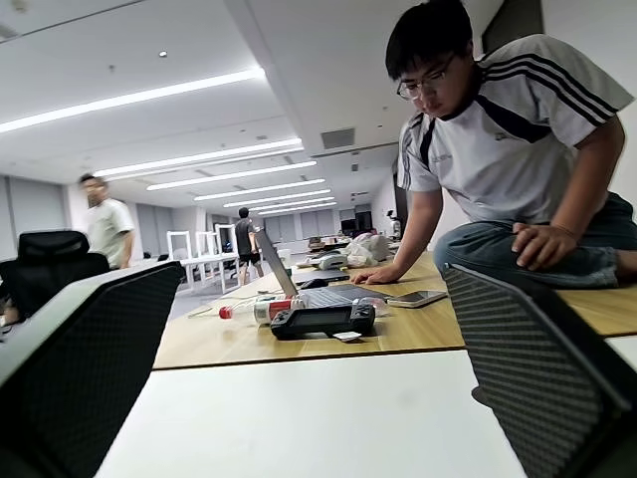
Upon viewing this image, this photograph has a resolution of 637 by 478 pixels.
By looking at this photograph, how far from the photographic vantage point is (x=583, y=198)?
71.4 centimetres

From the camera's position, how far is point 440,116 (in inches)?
31.78

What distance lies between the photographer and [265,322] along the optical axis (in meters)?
0.66

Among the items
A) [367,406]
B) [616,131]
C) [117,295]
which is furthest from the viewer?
[616,131]

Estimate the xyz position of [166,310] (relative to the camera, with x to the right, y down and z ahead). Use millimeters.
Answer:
(-43, 15, 85)

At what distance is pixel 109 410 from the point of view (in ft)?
0.21

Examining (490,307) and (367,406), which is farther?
(367,406)

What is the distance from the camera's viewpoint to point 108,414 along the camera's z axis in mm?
63

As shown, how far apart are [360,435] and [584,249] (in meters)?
0.75

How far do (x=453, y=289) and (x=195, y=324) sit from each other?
0.79 meters

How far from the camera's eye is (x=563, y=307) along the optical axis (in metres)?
0.06

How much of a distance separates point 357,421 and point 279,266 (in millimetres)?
498

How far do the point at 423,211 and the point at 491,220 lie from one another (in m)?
0.20

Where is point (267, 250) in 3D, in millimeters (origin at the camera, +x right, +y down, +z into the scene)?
(-133, -13, 753)

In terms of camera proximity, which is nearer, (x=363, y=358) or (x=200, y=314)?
(x=363, y=358)

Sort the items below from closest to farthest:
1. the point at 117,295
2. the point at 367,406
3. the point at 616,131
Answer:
1. the point at 117,295
2. the point at 367,406
3. the point at 616,131

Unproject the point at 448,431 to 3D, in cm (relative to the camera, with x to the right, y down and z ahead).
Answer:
(11.2, 15.4, 26.4)

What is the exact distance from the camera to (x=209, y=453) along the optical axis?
279 millimetres

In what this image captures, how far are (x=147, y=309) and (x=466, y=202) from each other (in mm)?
1031

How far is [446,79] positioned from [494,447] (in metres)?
0.78

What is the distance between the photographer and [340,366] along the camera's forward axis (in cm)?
42.0

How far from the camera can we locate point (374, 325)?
0.58 metres

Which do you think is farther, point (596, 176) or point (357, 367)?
point (596, 176)
